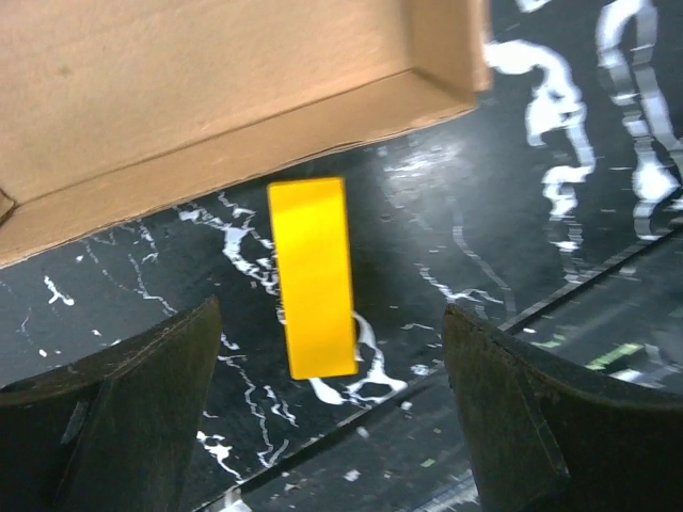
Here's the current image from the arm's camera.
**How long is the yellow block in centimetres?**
8.6 centimetres

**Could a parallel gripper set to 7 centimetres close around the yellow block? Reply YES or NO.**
YES

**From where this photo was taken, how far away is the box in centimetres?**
15.9 centimetres

